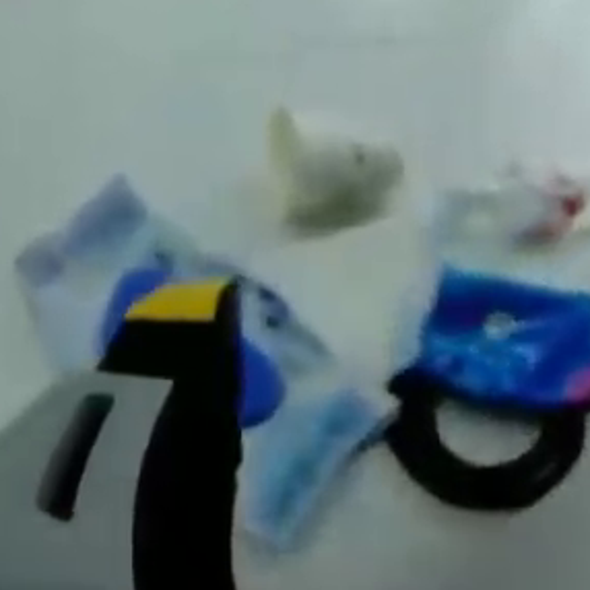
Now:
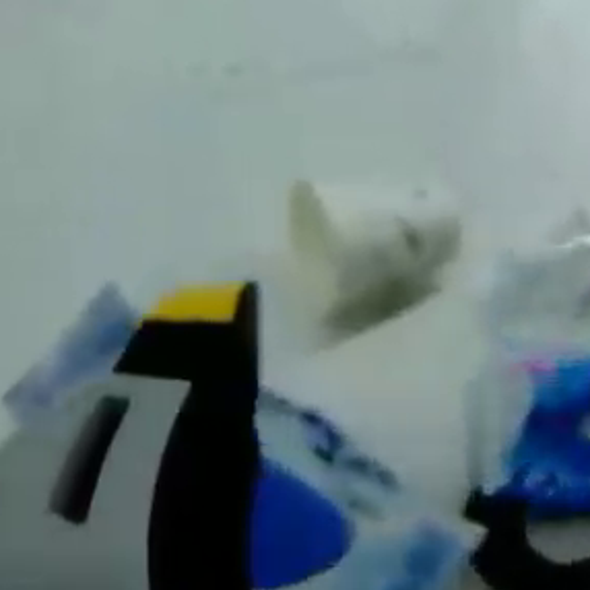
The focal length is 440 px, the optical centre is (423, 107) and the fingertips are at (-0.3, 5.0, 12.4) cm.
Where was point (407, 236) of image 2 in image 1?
[357, 155]
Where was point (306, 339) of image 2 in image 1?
[269, 237]
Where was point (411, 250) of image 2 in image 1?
[358, 165]
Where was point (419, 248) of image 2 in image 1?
[364, 163]
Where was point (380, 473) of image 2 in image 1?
[314, 342]
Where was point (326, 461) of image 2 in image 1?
[273, 327]
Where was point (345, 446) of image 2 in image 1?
[289, 318]
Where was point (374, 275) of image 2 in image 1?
[327, 186]
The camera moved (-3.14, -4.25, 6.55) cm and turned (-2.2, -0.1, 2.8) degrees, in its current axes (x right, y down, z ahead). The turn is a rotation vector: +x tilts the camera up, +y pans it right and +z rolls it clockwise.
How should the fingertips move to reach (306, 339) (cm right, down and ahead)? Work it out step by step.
In image 1: (269, 237)
Lens distortion: too large to triangulate
Estimated depth ≈ 19.8 cm
Right of the camera ≈ -6.0 cm
Down from the camera ≈ 12.0 cm
From the fingertips = (right, down, depth) − fingertips = (-6.0, 12.0, 19.8) − (-0.3, 5.0, 12.4) = (-5.7, 7.0, 7.4) cm
Between the fingers? no
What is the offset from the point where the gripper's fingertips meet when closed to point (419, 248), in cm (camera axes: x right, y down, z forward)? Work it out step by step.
In image 1: (364, 163)
Lens distortion: small
With the camera's turn undone = (364, 163) rotated by (2.2, 0.1, -2.8) degrees = (367, 149)
Parallax in y = 149 − 248 = -99 px
Pixels from centre = 149 − 107 = 42 px
Depth = (focal length × move down − pixels from centre × move ahead) / parallax = (440 × (-4.25) − 42 × 6.55) / (-99) = (-1870 − 275.1) / (-99) = -2145.1 / (-99) = 21.7 cm
Right of the camera ≈ -0.2 cm
Down from the camera ≈ 7.2 cm
From the fingertips = (right, down, depth) − fingertips = (-0.2, 7.2, 21.7) − (-0.3, 5.0, 12.4) = (0.1, 2.2, 9.3) cm
Between the fingers? no
